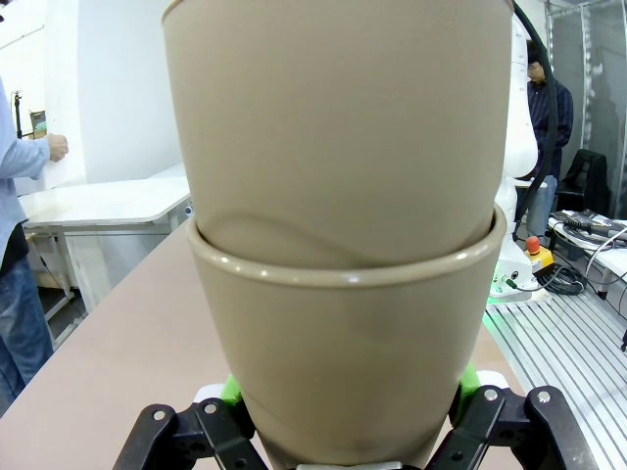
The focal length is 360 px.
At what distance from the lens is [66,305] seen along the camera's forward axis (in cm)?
213.1

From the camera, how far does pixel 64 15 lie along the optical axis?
1308 mm

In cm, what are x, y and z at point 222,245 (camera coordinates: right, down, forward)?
(-1.9, 0.1, 7.2)

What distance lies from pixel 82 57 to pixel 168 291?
180.0 centimetres

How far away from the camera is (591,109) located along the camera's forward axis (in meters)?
2.615

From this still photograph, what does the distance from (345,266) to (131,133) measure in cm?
255.0

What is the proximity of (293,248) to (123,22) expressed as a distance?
261.0cm

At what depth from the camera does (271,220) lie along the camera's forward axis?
6.5cm

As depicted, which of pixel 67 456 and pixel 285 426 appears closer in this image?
pixel 285 426

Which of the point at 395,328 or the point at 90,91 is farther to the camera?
the point at 90,91

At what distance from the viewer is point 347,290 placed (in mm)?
64

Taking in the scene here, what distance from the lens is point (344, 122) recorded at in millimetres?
55

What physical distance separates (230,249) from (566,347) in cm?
77.7

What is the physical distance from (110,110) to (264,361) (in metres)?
2.357

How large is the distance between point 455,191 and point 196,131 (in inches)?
1.99

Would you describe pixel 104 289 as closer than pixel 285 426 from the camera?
No

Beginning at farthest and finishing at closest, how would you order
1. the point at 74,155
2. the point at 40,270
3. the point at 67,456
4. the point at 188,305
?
the point at 40,270 > the point at 74,155 > the point at 188,305 > the point at 67,456

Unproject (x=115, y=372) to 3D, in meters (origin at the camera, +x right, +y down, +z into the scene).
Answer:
(-0.246, 0.163, 0.371)

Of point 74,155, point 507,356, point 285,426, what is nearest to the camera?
point 285,426

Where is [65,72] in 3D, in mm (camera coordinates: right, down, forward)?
(-1365, -920, 1447)

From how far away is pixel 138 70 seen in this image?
2.129 m

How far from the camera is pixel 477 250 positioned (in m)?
0.068

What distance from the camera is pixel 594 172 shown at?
2.168 metres
